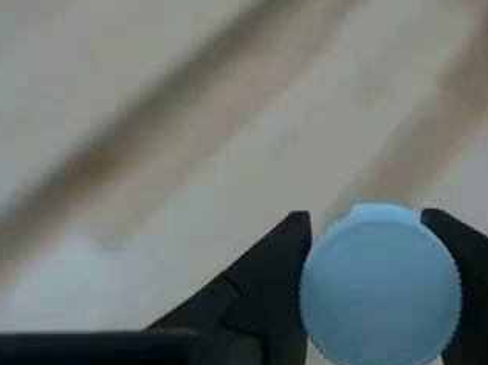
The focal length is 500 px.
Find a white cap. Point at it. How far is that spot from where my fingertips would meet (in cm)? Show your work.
Where the fingertips would meet: pixel (364, 234), depth ~ 11.0 cm
White cap: pixel (380, 283), depth ~ 7.8 cm
Ahead = object depth - fingertip depth = 7.8 - 11.0 = -3.2 cm
Right of the fingertips ~ 0.0 cm
Down from the fingertips ~ 0.2 cm
Straight-line distance = sqrt(ahead**2 + right**2 + down**2) = sqrt((-3.2)**2 + 0.0**2 + 0.2**2) = 3.2 cm
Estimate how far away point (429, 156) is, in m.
0.324
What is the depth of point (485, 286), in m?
0.071
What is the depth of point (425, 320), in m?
0.077
